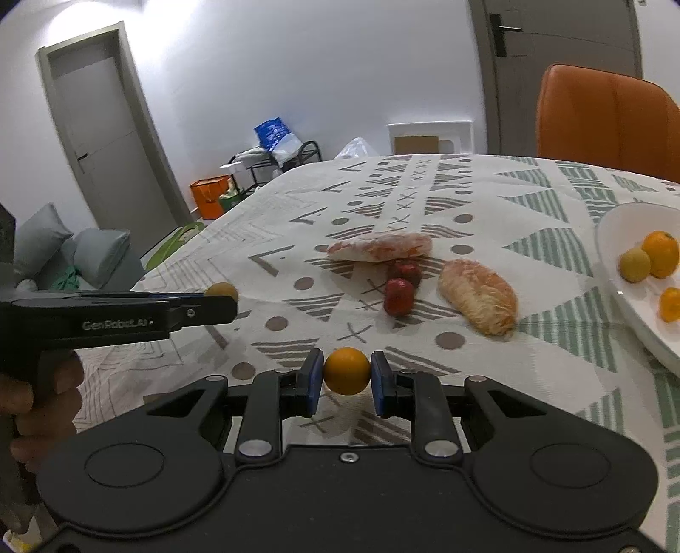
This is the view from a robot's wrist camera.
* **depth separation the small orange located at <347, 370> to pixel <550, 362>:** 1.1 inches
* **depth separation pixel <389, 214> to pixel <479, 24>:** 27.8 inches
* **depth separation pixel <349, 48> to pixel <180, 189>:** 41.8 inches
* **measured depth of pixel <362, 427>:** 6.0 inches
* **pixel <434, 33> z-depth:** 45.5 inches
* **distance the small orange located at <347, 370> to pixel <349, 48>:** 70.2 inches
